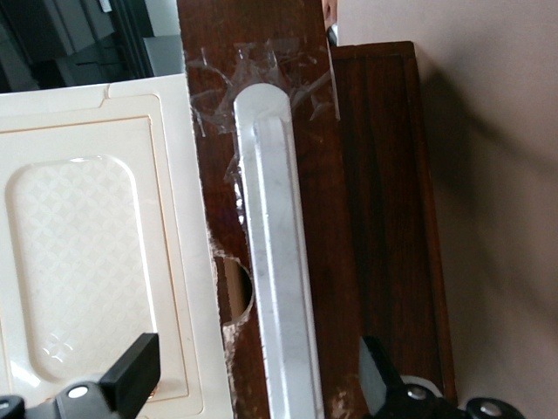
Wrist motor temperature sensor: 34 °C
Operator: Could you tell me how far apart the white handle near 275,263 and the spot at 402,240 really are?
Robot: 7.6 in
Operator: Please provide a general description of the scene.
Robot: A long, pale silvery bar lies along a dark brown wooden surface, with clear tape around its upper end and a cut-out opening beside it. A cream panel with a patterned recess is on the left, and another dark wooden piece stands against a plain wall on the right. Two black gripper fingers are visible at the bottom.
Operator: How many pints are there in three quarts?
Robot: Six pints.
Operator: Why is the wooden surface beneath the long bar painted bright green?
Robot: It is not green; it is dark brown.
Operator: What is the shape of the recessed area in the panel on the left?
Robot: A rectangle with rounded corners.
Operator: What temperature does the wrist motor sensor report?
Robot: The wrist motor sensor reports a temperature of 34 °C.
